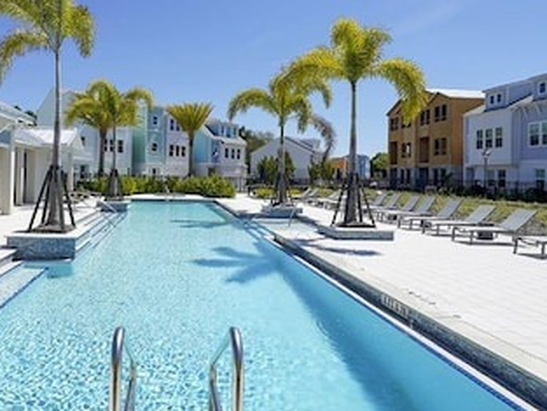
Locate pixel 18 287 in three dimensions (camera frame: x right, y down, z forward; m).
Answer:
(-4.76, 1.55, 9.45)

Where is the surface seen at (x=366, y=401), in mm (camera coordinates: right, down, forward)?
(895, 1974, 5779)

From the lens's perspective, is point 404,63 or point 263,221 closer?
point 404,63

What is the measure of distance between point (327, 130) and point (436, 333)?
1158 inches

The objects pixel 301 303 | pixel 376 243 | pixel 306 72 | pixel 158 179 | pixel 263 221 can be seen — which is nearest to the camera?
pixel 301 303

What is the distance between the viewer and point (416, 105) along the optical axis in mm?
17637

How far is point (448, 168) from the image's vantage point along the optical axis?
49.0 metres

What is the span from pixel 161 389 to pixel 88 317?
2722mm

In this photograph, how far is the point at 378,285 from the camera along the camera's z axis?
30.7 ft

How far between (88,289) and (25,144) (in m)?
17.0

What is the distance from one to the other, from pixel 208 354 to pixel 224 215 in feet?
68.2

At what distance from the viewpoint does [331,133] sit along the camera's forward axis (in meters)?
36.5

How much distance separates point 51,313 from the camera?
313 inches

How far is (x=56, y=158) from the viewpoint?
13.1 metres

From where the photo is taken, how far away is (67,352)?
6.34 metres

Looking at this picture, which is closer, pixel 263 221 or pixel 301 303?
pixel 301 303

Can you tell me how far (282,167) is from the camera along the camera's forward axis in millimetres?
25328

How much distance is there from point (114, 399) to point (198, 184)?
38773 mm

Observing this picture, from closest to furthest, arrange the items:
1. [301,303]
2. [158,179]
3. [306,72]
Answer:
1. [301,303]
2. [306,72]
3. [158,179]

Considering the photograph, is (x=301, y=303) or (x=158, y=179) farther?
(x=158, y=179)

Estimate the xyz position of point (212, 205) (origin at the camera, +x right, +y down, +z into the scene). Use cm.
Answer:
(-401, -1, 3412)

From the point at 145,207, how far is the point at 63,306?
23.0 metres

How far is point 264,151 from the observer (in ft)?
231
